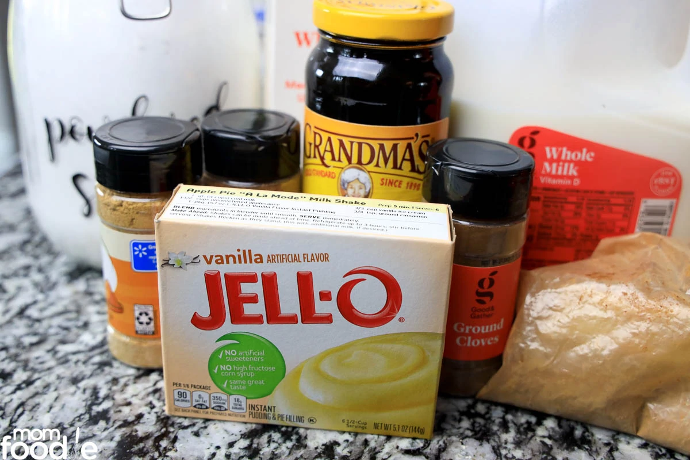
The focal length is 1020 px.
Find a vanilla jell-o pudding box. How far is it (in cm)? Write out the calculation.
Pixel: (304, 307)
Edges: (159, 287), (443, 330)
Span in pixels = sqrt((443 - 159)^2 + (330 - 287)^2) = 287 px
Actual span ≈ 11.1 cm
Depth = focal length * actual span / span in pixels = 1020 * 11.1 / 287 = 39.4 cm
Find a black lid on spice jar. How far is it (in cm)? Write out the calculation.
Pixel: (479, 178)
Edges: (426, 168), (530, 187)
Span in pixels = sqrt((530 - 426)^2 + (187 - 168)^2) = 106 px
Actual span ≈ 4.2 cm
Depth = focal length * actual span / span in pixels = 1020 * 4.2 / 106 = 40.4 cm
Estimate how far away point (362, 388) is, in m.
0.405
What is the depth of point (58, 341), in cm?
47.2
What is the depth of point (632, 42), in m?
0.447
